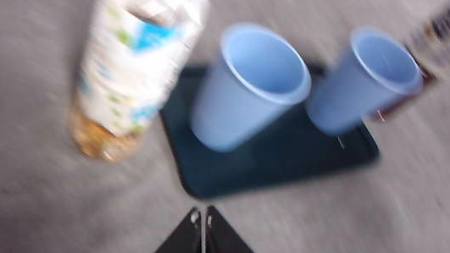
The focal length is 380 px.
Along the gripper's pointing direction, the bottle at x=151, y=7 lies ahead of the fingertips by 12.1cm.
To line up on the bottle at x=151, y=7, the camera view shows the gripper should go up.
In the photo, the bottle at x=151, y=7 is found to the left of the gripper.
